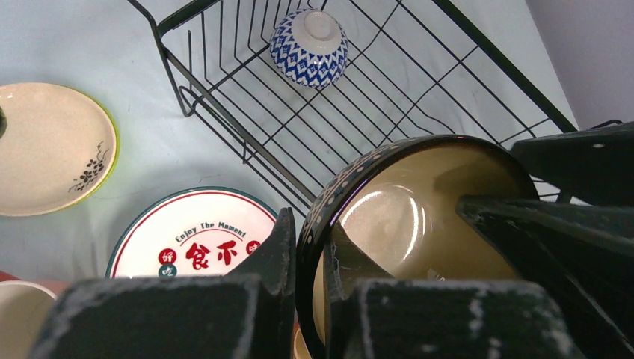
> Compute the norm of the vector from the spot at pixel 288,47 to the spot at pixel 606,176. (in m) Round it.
0.37 m.
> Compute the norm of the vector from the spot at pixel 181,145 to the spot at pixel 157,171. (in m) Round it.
0.04 m.
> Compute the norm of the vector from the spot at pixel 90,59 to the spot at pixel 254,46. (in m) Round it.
0.21 m.
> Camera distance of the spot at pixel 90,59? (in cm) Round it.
40 cm.
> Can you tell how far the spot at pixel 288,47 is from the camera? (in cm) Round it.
42 cm.
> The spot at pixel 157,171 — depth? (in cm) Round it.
39 cm.
